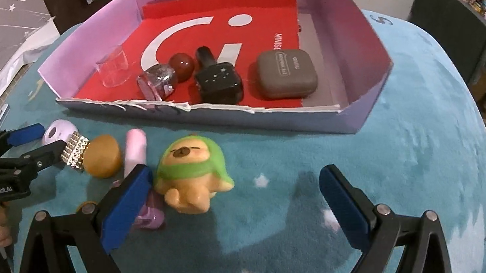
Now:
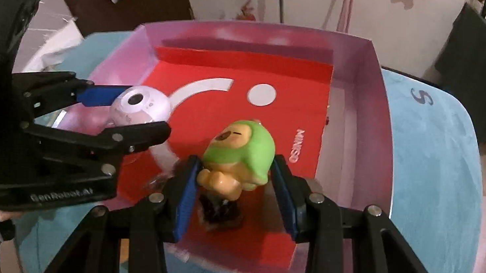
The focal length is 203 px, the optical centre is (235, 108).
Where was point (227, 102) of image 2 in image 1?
[210, 30]
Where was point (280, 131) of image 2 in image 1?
[260, 36]
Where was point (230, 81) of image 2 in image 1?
[211, 17]
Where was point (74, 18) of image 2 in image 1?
[52, 17]
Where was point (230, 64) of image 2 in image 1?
[210, 6]
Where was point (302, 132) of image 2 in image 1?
[280, 34]
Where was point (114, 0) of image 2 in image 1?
[90, 1]
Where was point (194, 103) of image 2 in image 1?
[180, 35]
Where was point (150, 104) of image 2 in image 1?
moved
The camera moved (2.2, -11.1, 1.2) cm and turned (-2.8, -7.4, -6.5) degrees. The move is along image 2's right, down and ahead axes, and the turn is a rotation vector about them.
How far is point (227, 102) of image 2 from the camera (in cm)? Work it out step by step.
In image 1: (210, 30)
Lens distortion: too large to triangulate
Depth by eye ≈ 23.7 cm
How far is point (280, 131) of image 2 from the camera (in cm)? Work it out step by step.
In image 1: (260, 36)
Lens distortion: small
Corrected for the turn = (260, 36) rotated by (2.8, 7.4, 6.5) degrees = (297, 27)
Parallax in y = 27 - 131 = -104 px
Pixels from centre = 27 - 108 = -81 px
Depth = (focal length * move down - pixels from centre * move ahead) / parallax = (203 * (-11.1) - (-81) * 1.2) / (-104) = (-2253.3 - (-97.2)) / (-104) = -2156.1 / (-104) = 20.7 cm
